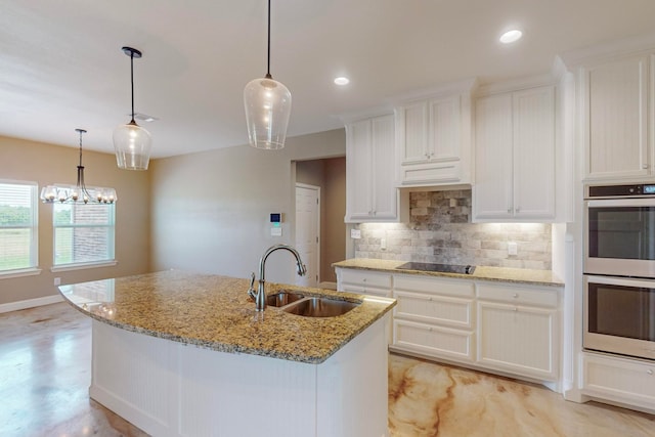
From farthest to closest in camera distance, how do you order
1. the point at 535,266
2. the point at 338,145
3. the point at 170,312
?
the point at 338,145 → the point at 535,266 → the point at 170,312

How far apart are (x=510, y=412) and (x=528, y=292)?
0.93 meters

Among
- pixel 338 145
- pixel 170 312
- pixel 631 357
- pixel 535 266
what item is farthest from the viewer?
pixel 338 145

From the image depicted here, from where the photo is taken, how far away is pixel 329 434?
1.34 metres

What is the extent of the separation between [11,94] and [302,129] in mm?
3066

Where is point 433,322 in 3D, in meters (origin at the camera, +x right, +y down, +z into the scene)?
(1.02, 1.00, 2.90)

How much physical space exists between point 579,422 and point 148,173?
7349 mm

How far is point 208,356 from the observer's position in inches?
63.2

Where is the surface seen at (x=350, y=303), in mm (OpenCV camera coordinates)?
(147, 541, 1922)

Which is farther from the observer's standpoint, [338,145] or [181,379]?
[338,145]

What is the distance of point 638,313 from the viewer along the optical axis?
213 cm

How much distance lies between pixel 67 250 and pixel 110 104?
347cm

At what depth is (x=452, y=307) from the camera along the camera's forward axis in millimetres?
2809

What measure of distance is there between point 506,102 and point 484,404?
2.59 meters

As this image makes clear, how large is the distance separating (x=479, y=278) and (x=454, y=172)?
39.5 inches

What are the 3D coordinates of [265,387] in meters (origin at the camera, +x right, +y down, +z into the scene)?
(-0.30, 0.81, 1.45)

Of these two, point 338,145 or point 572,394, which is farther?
point 338,145

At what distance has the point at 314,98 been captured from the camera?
3.15m

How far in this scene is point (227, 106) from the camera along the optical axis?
134 inches

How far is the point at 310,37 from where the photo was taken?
2061 millimetres

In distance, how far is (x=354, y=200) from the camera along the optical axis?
11.8 feet

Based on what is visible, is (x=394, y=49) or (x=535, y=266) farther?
(x=535, y=266)

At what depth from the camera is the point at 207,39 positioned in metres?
2.09
